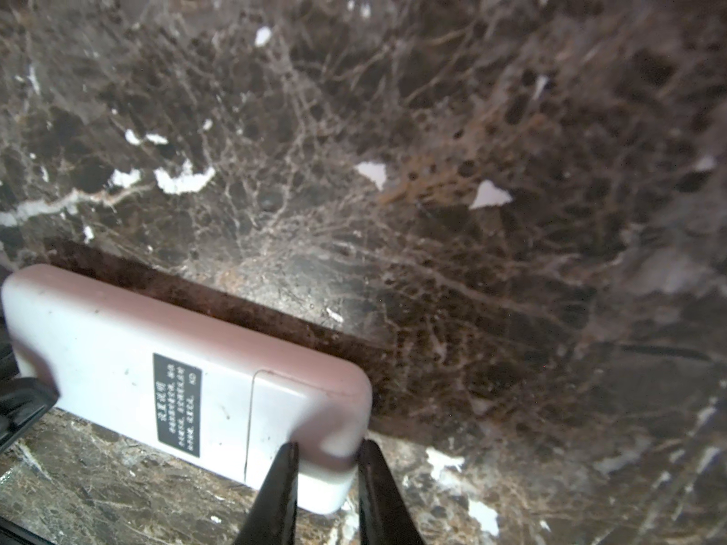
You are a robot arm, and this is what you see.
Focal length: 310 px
Q1. sideways and vertical correction to aim the gripper at the dark label? Report lengths in centimetres. Number only. Count right and up as positive.
A1. [-4.7, +0.9]

Q2. So how far away from us is the dark label in this picture? Report lengths in centimetres. Number only.
A2. 10.0

